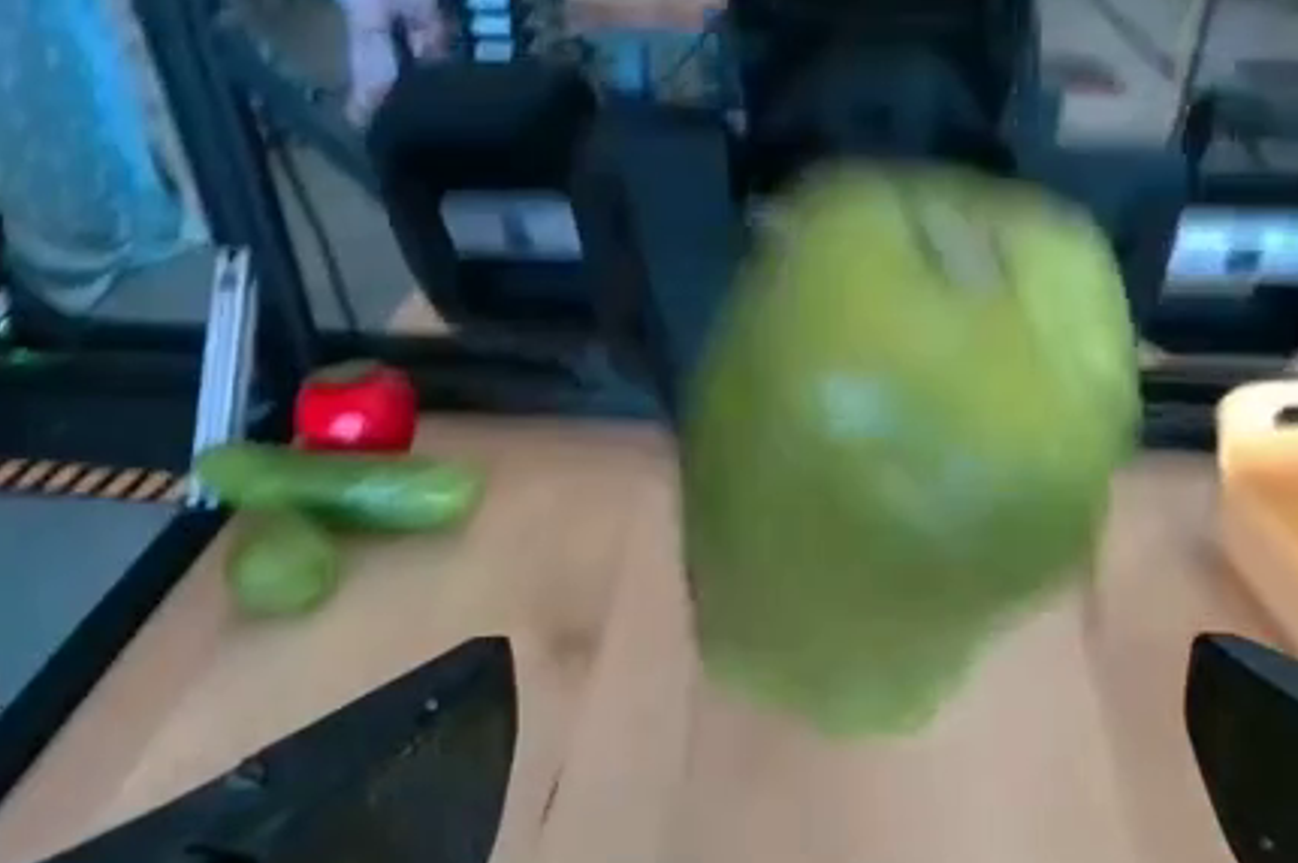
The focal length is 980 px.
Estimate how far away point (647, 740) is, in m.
0.433
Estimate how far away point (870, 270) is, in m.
0.079
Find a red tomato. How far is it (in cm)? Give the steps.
Location: (360, 396)
Edge pixels: (297, 407), (415, 407)
Size in the image = 415 − 297 = 118 px
Actual size ≈ 6.4 cm
Depth = focal length × actual size / size in the image = 980 × 6.4 / 118 = 53.2 cm
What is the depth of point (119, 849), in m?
0.063
